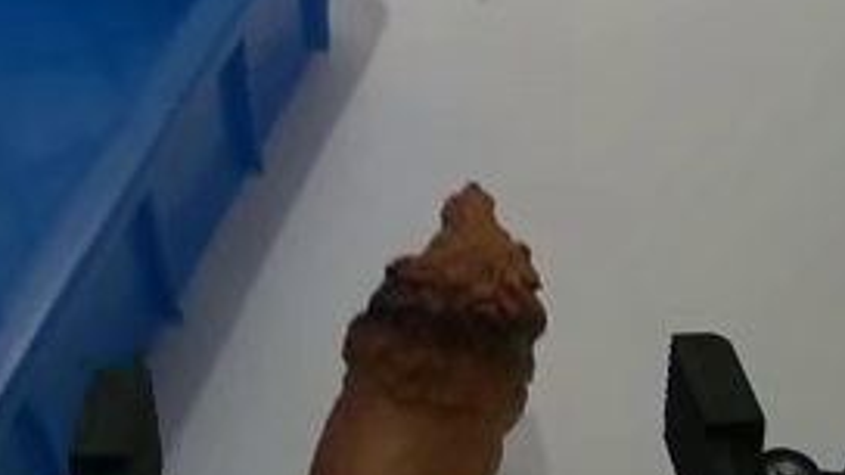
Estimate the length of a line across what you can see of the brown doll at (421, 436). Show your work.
Physical size ≈ 3.0 cm
Opposite edges: (333, 405), (499, 465)
Size in pixels = √((499 − 333)² + (465 − 405)²) = 177 px
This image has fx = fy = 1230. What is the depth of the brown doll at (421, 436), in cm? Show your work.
Depth = focal length × physical size ÷ size in pixels = 1230 × 3.0 ÷ 177 = 20.8 cm
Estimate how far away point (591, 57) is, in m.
0.341
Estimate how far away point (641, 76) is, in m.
0.337
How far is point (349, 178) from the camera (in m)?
0.310
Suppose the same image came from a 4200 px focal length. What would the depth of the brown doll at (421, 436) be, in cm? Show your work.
Depth = focal length × physical size ÷ size in pixels = 4200 × 3.0 ÷ 177 = 71.2 cm
